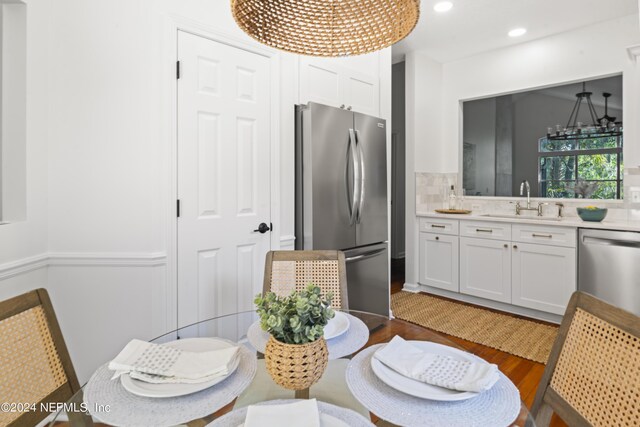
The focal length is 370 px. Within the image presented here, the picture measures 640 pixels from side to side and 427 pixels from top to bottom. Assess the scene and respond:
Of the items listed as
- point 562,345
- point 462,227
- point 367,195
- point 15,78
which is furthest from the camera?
point 462,227

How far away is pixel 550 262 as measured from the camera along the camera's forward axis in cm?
329

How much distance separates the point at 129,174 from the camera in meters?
2.00

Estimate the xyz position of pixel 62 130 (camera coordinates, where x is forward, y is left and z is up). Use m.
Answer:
(1.93, 1.35, 0.44)

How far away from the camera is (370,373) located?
37.6 inches

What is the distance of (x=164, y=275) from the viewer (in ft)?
6.88

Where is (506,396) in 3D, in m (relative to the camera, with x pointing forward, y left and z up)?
(0.84, -0.43, -0.42)

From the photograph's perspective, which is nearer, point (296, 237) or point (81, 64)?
point (81, 64)

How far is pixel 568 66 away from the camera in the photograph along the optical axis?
372cm

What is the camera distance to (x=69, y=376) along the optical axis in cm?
107

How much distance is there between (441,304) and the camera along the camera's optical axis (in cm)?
390

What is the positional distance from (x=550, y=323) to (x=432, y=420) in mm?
3239

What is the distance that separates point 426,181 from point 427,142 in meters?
0.47

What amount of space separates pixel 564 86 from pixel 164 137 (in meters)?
4.00

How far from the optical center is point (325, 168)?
8.72ft

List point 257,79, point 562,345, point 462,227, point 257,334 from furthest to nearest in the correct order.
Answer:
point 462,227
point 257,79
point 257,334
point 562,345

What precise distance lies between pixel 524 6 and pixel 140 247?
3634mm

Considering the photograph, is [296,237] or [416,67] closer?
[296,237]

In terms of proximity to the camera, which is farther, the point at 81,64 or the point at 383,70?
the point at 383,70

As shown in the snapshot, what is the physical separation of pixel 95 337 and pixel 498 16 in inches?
160

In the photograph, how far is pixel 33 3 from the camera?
71.4 inches

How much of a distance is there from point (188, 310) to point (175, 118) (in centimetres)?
114

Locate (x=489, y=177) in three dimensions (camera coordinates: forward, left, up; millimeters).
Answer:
(4492, -2077, 441)
